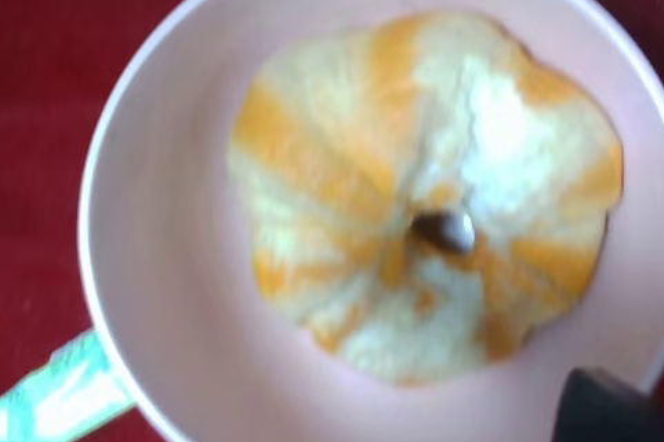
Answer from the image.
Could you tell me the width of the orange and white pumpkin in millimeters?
Around 97 mm, I'd say.
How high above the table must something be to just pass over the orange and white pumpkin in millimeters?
It reaches 56 mm.
